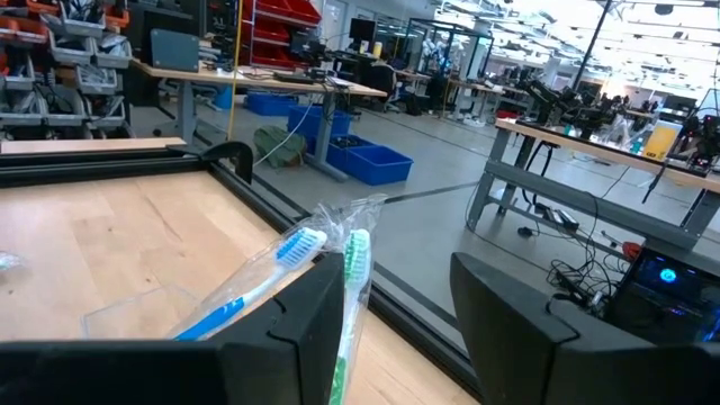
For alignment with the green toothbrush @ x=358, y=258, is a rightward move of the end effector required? no
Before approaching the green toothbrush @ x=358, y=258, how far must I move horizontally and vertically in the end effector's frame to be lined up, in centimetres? left 1.2, down 3.5
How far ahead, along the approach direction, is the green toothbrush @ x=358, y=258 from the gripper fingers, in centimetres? 6.7
